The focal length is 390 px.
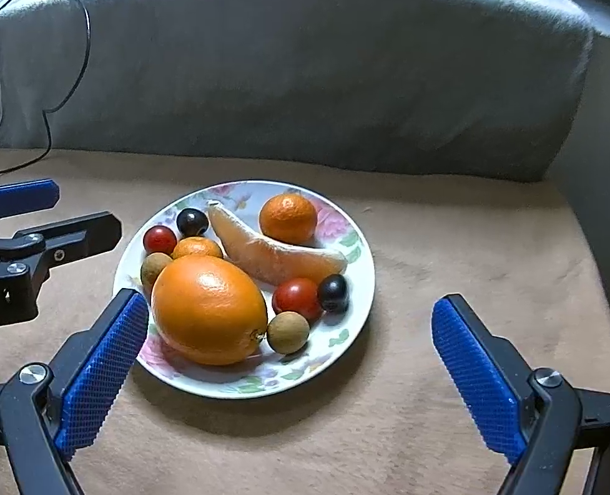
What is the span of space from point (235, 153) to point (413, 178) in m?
0.18

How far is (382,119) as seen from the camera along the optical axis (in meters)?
0.33

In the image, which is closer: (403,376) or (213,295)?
(213,295)

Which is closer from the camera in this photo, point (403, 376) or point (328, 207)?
point (403, 376)

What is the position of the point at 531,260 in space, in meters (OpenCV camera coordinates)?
(0.191, 0.017, 0.287)

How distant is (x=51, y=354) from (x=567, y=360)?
380 mm

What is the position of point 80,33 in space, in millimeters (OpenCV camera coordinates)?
(-214, -196, 278)

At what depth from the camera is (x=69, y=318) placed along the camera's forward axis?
0.26m

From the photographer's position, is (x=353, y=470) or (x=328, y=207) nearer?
(x=353, y=470)

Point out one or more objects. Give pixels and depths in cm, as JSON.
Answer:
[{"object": "floral plate", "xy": [363, 290], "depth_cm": 24.7}, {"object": "pomelo wedge", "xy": [272, 256], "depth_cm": 26.2}, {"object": "grey blanket-covered ledge", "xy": [285, 60], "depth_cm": 29.2}]

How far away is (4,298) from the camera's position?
9.8 cm

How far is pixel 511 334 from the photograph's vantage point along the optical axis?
0.812 feet

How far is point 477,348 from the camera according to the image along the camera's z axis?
91mm

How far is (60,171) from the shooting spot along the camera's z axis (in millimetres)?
369

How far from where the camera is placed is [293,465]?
0.20 meters

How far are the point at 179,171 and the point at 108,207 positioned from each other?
0.266ft

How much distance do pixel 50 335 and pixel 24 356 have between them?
3.0cm

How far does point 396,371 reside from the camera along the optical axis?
0.24 metres
